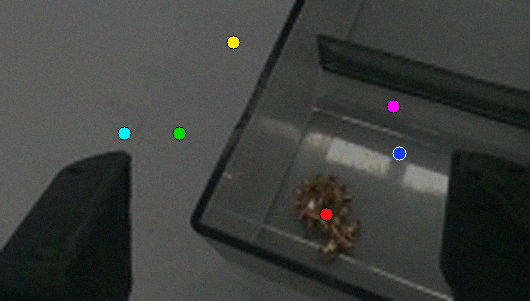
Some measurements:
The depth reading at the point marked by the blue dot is 0.171 meters.
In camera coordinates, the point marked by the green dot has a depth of 0.188 meters.
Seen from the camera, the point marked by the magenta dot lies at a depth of 0.175 meters.
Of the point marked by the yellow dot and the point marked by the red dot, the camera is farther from the point marked by the yellow dot.
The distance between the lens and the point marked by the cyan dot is 0.191 meters.
